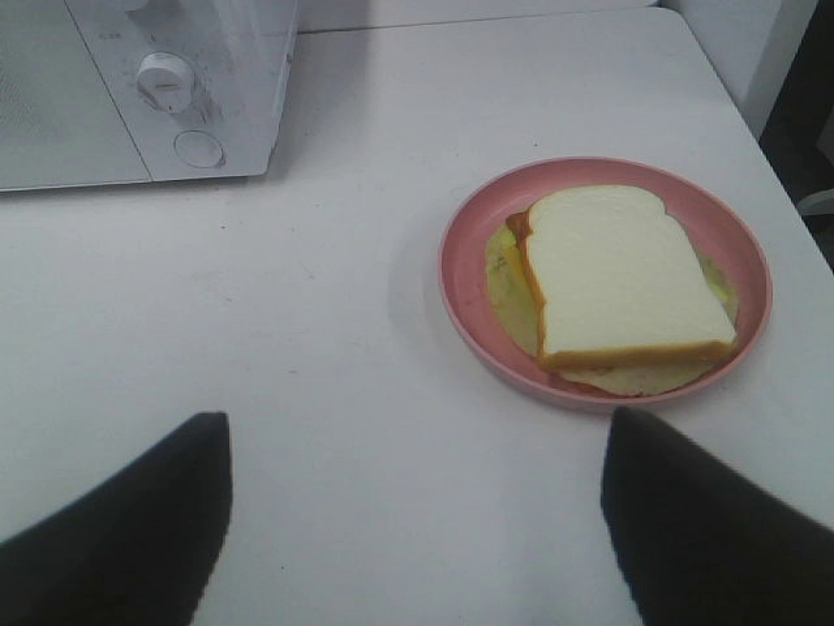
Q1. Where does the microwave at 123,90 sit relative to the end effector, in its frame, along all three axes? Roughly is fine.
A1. left: 199 millimeters, up: 36 millimeters and forward: 385 millimeters

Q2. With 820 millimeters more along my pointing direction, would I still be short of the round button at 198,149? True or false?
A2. false

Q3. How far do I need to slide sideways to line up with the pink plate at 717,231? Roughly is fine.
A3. right: 213 millimeters

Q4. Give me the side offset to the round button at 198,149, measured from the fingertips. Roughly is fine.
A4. left: 160 millimeters

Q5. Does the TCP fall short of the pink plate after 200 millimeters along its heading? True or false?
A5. true

